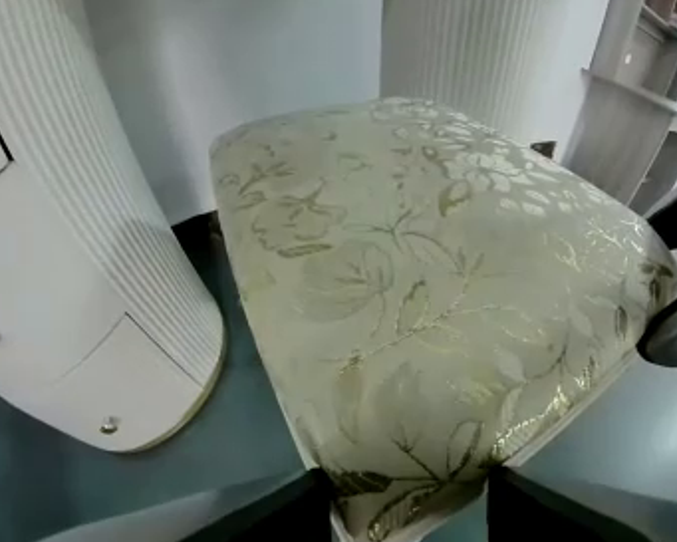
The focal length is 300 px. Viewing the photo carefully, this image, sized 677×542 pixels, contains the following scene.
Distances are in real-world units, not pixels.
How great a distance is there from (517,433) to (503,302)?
0.045 metres

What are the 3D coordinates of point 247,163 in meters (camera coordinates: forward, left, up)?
(0.167, 0.051, 0.059)

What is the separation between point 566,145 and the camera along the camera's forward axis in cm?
110.4

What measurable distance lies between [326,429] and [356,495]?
0.020 m

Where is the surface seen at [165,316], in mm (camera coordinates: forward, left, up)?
(423, 255, -59)

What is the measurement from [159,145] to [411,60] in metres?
0.561

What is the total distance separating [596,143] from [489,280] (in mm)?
1453

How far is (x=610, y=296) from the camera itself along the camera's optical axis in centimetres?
8.8

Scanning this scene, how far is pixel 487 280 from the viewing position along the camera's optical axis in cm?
9.8

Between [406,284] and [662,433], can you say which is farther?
[662,433]

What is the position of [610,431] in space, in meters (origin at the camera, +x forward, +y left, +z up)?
(0.340, -0.474, -0.274)

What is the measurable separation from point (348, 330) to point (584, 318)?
0.282 ft

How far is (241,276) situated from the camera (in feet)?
0.398

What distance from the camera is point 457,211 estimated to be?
0.394 ft

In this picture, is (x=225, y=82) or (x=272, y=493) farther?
(x=225, y=82)

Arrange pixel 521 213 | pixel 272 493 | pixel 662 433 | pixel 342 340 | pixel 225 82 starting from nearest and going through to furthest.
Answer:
1. pixel 272 493
2. pixel 342 340
3. pixel 521 213
4. pixel 662 433
5. pixel 225 82

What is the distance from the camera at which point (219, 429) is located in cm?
46.9

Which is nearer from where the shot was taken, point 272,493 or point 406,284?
point 272,493

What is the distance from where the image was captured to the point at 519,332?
0.085 metres

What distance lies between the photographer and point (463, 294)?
96 mm

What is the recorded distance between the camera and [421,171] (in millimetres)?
140

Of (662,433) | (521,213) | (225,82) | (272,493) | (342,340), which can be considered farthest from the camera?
(225,82)

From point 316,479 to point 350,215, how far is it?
9.8 cm
